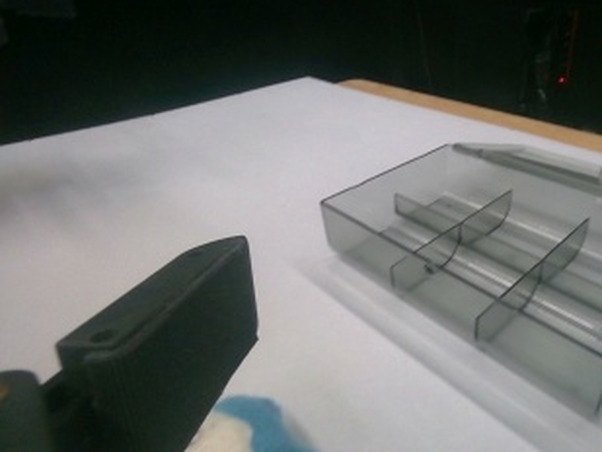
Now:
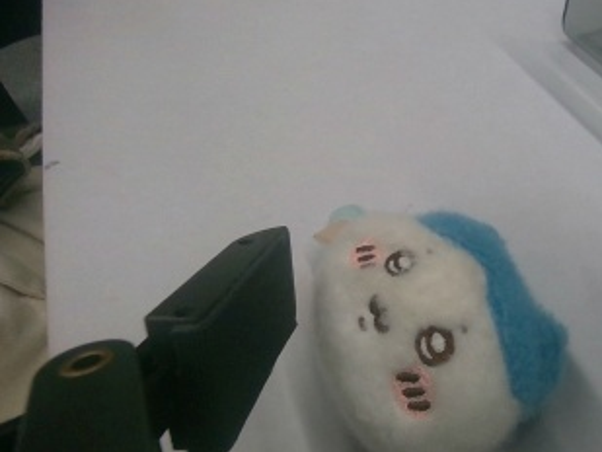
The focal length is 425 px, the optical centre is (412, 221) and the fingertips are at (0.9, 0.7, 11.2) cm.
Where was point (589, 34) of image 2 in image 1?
[350, 249]
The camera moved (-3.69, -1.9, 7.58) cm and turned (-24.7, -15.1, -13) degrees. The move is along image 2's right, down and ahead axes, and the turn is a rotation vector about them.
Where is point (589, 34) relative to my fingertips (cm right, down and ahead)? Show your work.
Match in image 1: (350, 249)
Lens distortion: small
With the camera's turn undone = (350, 249) rotated by (24.7, 15.1, 13) degrees = (480, 57)
Parallax in x = 480 - 589 = -109 px
Pixels from centre = 480 - 412 = 68 px
Depth = (focal length * move right - pixels from centre * move ahead) / parallax = (425 * (-3.69) - 68 * 7.58) / (-109) = (-1568.25 - 515.44) / (-109) = -2083.69 / (-109) = 19.1 cm
Right of the camera = (x - centre x) * depth / focal length = (589 - 412) * 19.1 / 425 = 8.0 cm
Down from the camera = (y - centre y) * depth / focal length = (34 - 221) * 19.1 / 425 = -8.4 cm
Offset = (right, down, depth) - fingertips = (8.0, -8.4, 19.1) - (0.9, 0.7, 11.2) = (7.1, -9.1, 7.9) cm
Between the fingers? no
